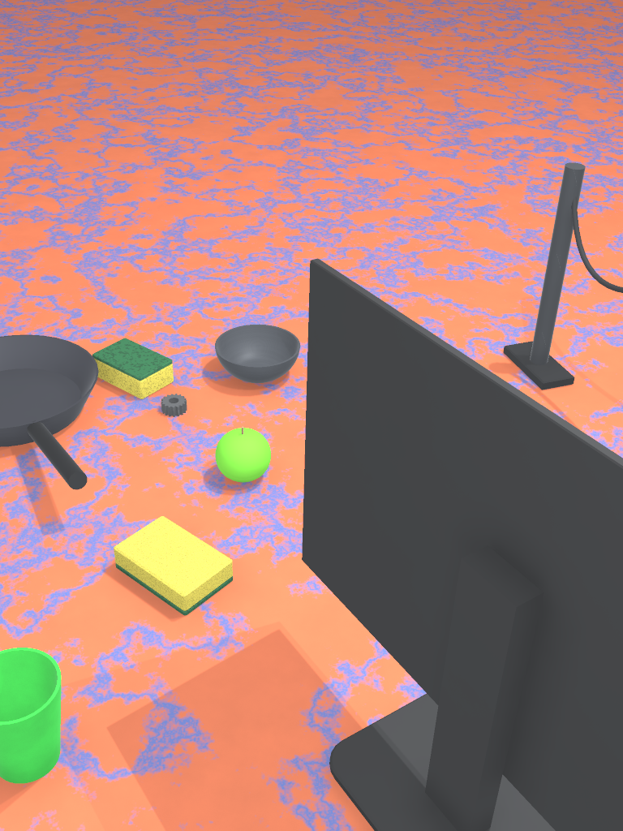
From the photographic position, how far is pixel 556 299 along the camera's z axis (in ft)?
4.394

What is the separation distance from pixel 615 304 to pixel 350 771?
1.041 metres

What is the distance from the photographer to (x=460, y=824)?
2.537 ft

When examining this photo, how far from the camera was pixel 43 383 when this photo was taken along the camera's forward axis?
134.2 cm

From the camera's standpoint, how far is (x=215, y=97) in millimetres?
2559

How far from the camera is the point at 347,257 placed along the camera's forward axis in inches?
68.11

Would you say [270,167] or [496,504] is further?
[270,167]

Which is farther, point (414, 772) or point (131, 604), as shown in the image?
point (131, 604)

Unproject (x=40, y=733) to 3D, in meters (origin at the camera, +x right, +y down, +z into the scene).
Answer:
(-0.225, 0.263, 0.783)

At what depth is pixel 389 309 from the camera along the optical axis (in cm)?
69.3

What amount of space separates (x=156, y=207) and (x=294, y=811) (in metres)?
1.370

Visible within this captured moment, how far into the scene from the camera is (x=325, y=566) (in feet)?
2.964

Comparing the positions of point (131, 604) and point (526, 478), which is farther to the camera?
point (131, 604)

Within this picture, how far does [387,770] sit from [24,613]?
41.0 cm

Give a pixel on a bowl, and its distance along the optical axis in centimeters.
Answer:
(257, 352), 141.6 centimeters

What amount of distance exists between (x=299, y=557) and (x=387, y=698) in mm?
212

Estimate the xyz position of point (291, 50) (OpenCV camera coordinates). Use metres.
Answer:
(-0.064, -1.166, 3.019)

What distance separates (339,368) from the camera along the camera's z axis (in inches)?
30.42
